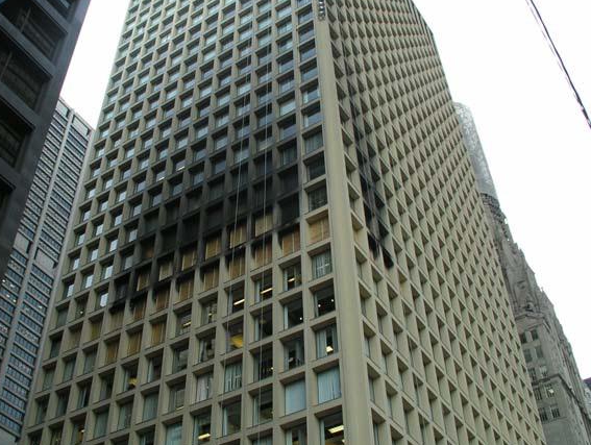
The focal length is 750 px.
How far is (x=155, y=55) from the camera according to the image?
7838 cm

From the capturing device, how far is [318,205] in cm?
4852

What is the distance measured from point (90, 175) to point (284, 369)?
37.3 meters

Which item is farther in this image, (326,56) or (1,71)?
(326,56)

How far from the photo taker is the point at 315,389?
39.6m

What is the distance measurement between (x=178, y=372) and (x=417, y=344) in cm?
1570

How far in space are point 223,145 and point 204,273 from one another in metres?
13.6

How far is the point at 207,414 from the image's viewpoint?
4361cm

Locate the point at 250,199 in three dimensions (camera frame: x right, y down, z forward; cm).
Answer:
(-318, -163, 5295)

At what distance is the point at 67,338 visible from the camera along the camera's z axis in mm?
56598

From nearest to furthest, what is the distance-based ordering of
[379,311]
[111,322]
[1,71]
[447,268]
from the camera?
[1,71]
[379,311]
[111,322]
[447,268]

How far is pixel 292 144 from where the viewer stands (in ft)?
179

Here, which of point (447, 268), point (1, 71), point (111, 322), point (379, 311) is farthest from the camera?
point (447, 268)

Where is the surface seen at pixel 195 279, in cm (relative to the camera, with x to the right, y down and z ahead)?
(-688, 393, 5134)

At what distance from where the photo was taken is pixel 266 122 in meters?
58.6

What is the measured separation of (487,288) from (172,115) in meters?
35.9

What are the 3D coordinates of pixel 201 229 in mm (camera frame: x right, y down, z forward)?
(-6840, 529, 54402)

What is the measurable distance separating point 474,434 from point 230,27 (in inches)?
1732

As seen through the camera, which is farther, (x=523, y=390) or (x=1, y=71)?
(x=523, y=390)

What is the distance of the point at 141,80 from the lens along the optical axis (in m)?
77.2

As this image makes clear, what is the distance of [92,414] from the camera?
161 ft

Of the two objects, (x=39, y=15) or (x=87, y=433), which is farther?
(x=87, y=433)

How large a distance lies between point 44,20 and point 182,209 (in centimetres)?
2317
